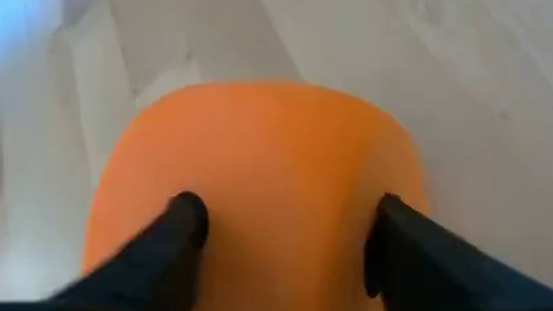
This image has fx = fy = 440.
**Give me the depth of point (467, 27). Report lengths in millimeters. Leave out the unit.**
117

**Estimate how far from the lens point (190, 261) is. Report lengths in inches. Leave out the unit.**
3.4

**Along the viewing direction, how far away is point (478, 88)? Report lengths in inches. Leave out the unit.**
4.5

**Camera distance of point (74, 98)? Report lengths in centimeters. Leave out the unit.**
18.7

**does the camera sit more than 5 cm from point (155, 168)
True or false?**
true

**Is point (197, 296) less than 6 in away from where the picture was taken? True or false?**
true

